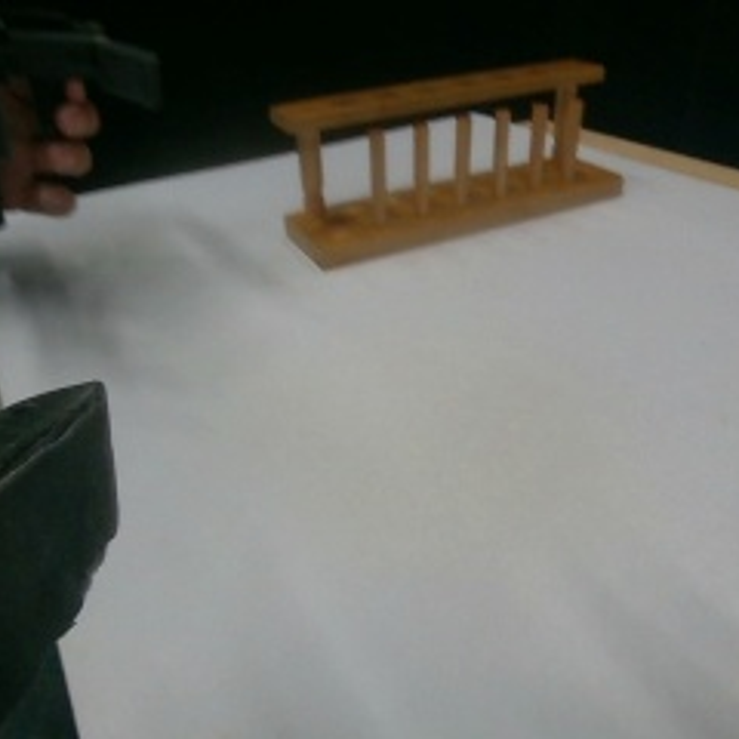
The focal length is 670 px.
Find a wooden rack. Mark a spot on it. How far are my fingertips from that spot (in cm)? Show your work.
Where the fingertips would meet: at (424, 408), depth ≈ 11.2 cm
Wooden rack: at (401, 220), depth ≈ 43.5 cm
Forward = object depth - fingertip depth = 43.5 - 11.2 = 32.3 cm
Right of the fingertips ≈ 1.1 cm
Down from the fingertips ≈ -10.3 cm
Total distance = √(forward² + right² + down²) = √(32.3² + 1.1² + (-10.3)²) = 33.9 cm
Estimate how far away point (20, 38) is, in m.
0.327
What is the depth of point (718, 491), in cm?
24.1
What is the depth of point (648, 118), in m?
1.531
